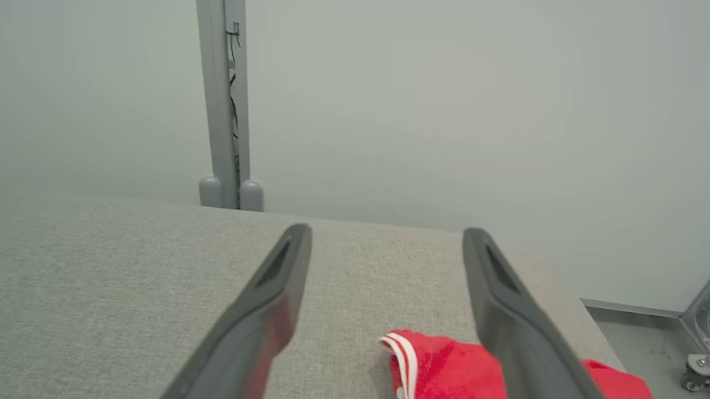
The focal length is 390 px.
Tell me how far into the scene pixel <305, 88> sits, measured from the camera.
61.6 centimeters
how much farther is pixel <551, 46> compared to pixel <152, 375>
30.9 centimeters
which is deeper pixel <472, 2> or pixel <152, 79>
pixel <152, 79>
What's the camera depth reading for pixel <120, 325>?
27.3 centimeters
